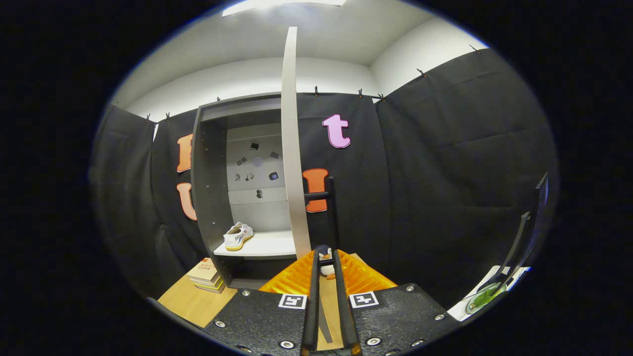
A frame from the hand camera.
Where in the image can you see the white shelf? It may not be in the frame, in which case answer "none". <267, 245>
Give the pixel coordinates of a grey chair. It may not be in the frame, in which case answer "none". none
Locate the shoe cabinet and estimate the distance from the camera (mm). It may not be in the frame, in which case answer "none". <210, 198>, 541 mm
